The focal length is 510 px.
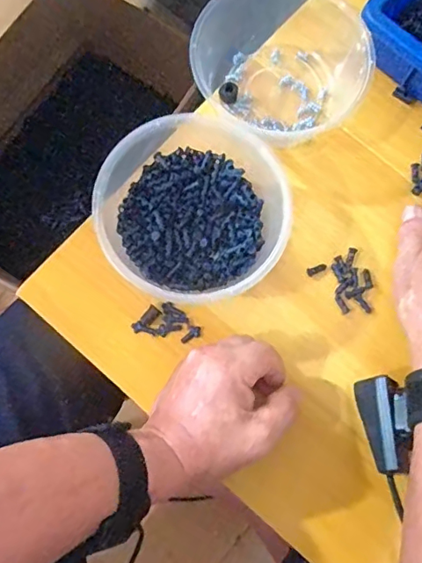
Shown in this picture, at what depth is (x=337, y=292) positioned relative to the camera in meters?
0.422

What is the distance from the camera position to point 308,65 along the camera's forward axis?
464 mm

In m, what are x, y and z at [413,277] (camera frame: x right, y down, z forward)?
(0.151, -0.002, 0.382)

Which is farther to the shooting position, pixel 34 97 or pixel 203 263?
pixel 34 97

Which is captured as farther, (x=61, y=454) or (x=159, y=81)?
(x=159, y=81)

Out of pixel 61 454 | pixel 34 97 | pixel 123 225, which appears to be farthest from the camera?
pixel 34 97

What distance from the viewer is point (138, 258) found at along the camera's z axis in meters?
0.400

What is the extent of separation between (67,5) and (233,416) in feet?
2.661

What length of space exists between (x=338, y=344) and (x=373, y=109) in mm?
213

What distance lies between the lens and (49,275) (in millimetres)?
428

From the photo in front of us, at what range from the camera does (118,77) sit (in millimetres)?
1034

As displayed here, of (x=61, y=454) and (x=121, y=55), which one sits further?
(x=121, y=55)

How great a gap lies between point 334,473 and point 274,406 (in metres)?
0.091

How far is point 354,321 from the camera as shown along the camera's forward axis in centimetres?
41.6

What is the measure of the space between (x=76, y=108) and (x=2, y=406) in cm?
75.9

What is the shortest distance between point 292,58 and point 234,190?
0.475 feet

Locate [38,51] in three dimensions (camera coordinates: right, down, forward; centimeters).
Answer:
(-29.3, -39.0, 88.9)

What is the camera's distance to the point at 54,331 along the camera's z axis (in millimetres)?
420

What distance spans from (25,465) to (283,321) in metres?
0.228

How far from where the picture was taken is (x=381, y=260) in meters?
0.424

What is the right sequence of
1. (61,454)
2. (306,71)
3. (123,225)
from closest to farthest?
(61,454) → (123,225) → (306,71)

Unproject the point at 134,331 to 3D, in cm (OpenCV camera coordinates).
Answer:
(-6.1, 4.1, 41.4)

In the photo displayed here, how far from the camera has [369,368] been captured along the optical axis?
0.403m
